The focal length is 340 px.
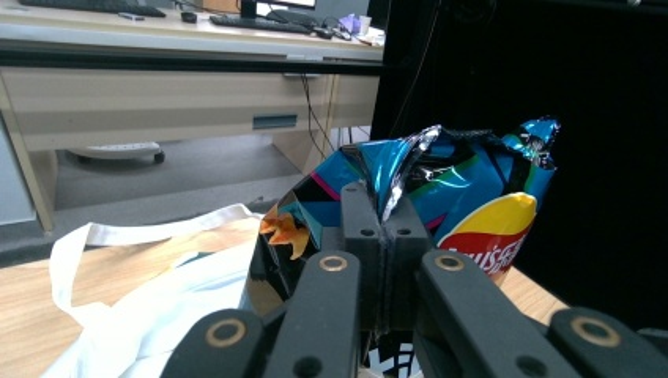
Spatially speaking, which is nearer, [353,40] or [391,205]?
[391,205]

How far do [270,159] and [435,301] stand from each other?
198.1cm

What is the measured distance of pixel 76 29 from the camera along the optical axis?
99.7cm

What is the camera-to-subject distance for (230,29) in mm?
1369

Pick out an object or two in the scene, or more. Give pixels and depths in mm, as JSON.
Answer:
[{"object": "chip bag", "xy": [463, 196], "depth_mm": 119}, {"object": "tote bag", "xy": [158, 314], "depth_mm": 311}]

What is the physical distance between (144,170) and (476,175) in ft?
6.181

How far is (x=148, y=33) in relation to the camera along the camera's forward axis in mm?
1098

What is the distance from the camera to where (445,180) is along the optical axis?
4.65 inches

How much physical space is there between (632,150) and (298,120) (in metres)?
1.200

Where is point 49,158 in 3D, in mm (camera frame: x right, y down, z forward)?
(-1250, -136, 1488)

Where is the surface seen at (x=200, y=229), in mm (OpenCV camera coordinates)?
(-191, 57, 489)

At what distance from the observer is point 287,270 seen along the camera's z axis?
14.9 centimetres

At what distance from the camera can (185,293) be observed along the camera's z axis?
13.11 inches

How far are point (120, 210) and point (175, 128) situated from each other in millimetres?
432

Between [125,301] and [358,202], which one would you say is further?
[125,301]

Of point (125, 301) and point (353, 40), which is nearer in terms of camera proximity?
point (125, 301)

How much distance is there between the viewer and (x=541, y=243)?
121.6 cm

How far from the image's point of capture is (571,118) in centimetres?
107.7
